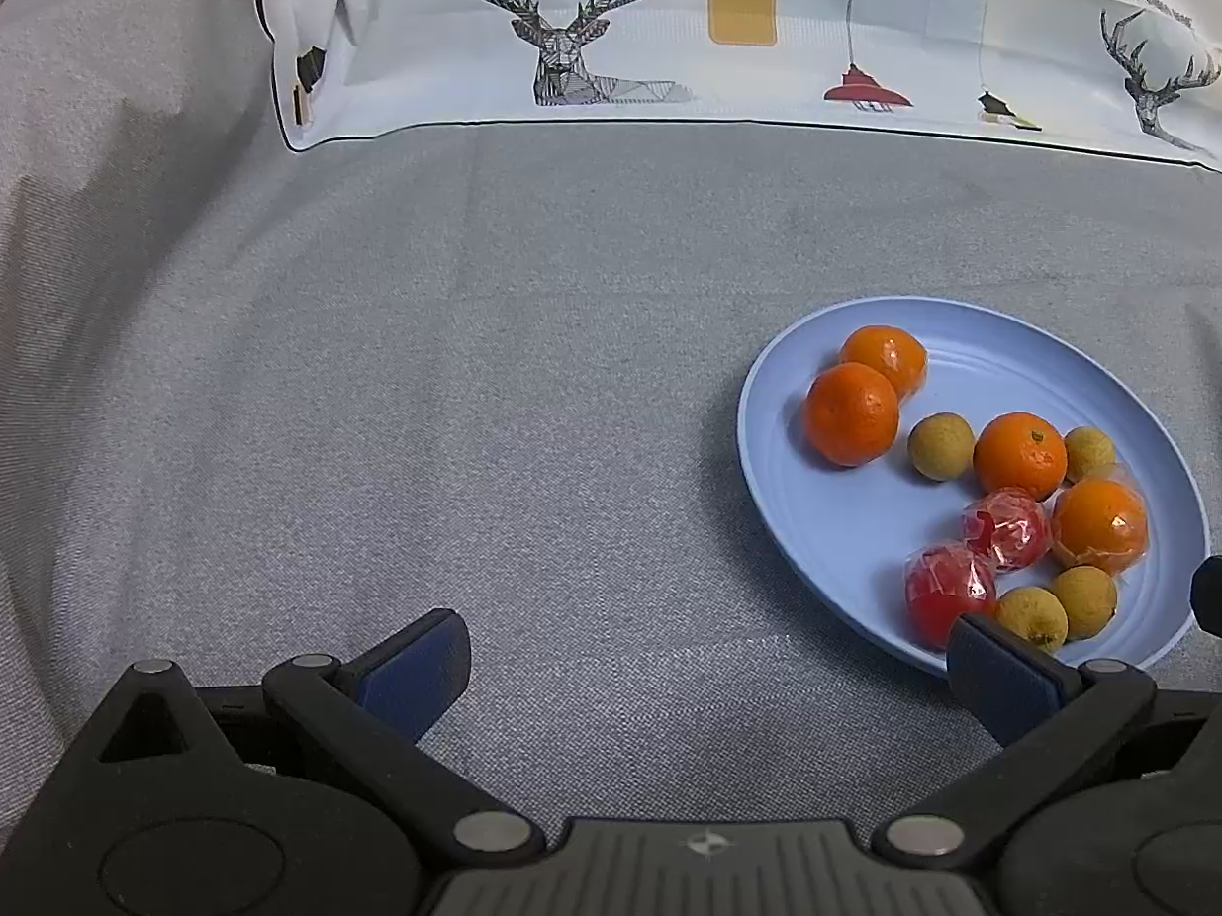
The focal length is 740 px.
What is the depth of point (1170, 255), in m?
0.469
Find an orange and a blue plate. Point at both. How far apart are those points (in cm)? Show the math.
Orange: pixel (853, 411), depth ≈ 26.9 cm
Blue plate: pixel (847, 531), depth ≈ 26.3 cm
Gap across the image ≈ 4.4 cm
Depth gap = 26.9 - 26.3 = 0.6 cm
Distance = sqrt(gap across the image^2 + depth gap^2) = sqrt(4.4^2 + 0.6^2) = 4.4 cm
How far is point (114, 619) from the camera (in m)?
0.189
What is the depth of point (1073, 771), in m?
0.067
